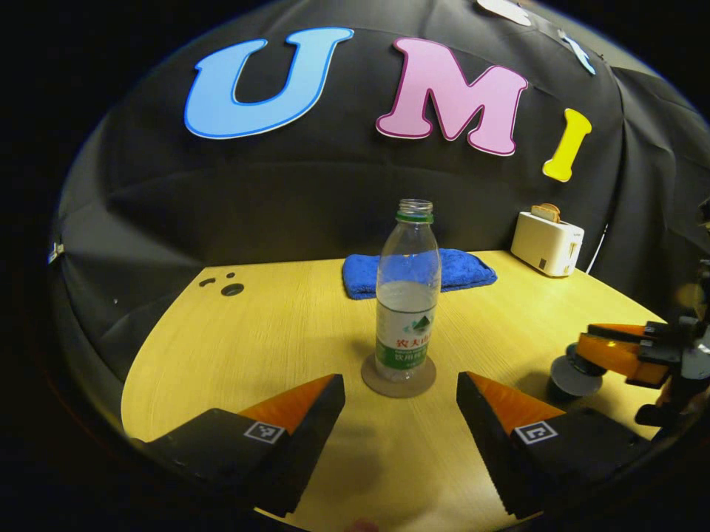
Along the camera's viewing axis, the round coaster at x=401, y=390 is 25 centimetres out.
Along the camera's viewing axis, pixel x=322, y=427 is 10 centimetres out.
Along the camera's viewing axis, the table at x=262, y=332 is 35 centimetres out.
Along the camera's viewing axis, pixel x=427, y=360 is 29 centimetres out.
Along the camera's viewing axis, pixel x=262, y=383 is 26 centimetres out.
